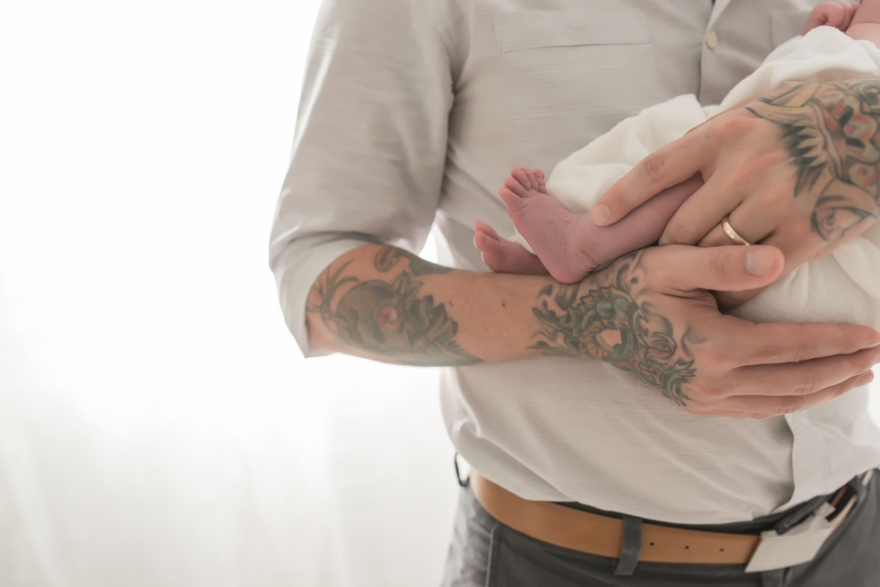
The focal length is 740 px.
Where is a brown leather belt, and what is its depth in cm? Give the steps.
Position in the image: (612, 530)
Opposite edges: (478, 501), (831, 530)
Apparent size = sqrt((831 - 478)**2 + (530 - 501)**2) = 354 px
True size ~ 28.1 cm
Depth = focal length * true size / apparent size = 740 * 28.1 / 354 = 58.7 cm
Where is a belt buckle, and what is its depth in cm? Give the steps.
Position in the image: (792, 543)
Opposite edges: (746, 571), (833, 511)
Apparent size = sqrt((833 - 746)**2 + (571 - 511)**2) = 106 px
True size ~ 8.5 cm
Depth = focal length * true size / apparent size = 740 * 8.5 / 106 = 59.3 cm
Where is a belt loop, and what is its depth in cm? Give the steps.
Position in the image: (629, 547)
Opposite edges: (625, 576), (634, 518)
Apparent size = sqrt((634 - 625)**2 + (576 - 518)**2) = 59 px
True size ~ 4.6 cm
Depth = focal length * true size / apparent size = 740 * 4.6 / 59 = 57.7 cm
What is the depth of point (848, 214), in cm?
40.0
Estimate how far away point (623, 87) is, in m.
0.572
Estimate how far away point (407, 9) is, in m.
0.563
